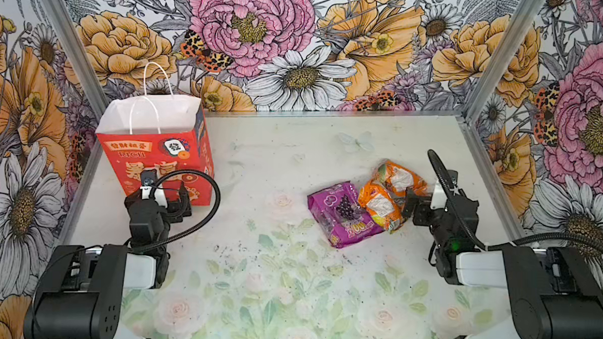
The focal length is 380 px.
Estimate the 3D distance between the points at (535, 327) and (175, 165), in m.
0.716
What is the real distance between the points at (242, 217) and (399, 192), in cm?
41.2
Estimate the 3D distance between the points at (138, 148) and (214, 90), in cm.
42.0
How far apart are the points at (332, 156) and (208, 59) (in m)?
0.462
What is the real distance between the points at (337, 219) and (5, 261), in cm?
73.3
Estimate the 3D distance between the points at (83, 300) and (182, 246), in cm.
48.2
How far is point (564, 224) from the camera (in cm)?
88.9
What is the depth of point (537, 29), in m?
0.979
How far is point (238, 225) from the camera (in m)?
0.994
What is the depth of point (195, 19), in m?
1.023
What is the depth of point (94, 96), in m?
1.191
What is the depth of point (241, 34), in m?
1.055
